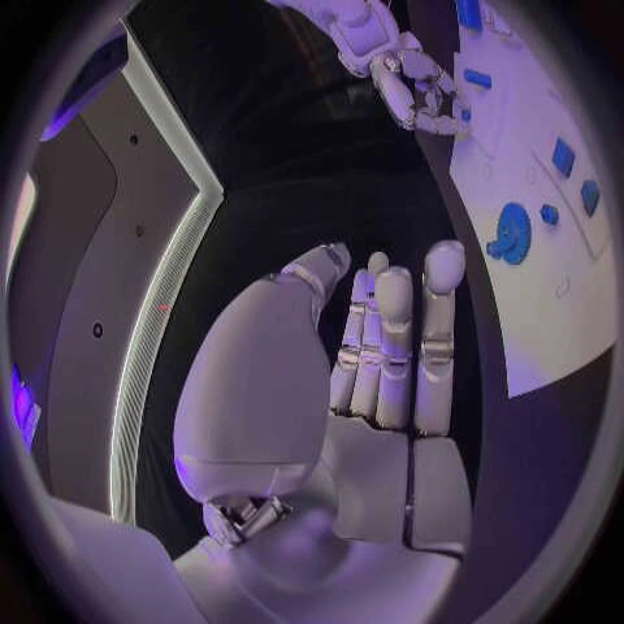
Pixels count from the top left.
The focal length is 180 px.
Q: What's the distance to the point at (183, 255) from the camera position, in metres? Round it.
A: Approx. 1.22 metres.
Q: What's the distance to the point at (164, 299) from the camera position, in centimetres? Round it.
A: Approx. 110 centimetres.
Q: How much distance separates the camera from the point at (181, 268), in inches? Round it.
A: Approx. 48 inches.
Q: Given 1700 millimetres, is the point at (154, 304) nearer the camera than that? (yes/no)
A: Yes.
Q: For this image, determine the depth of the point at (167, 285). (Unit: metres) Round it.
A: Approx. 1.12 metres.
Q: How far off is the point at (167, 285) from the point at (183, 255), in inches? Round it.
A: Approx. 10 inches.
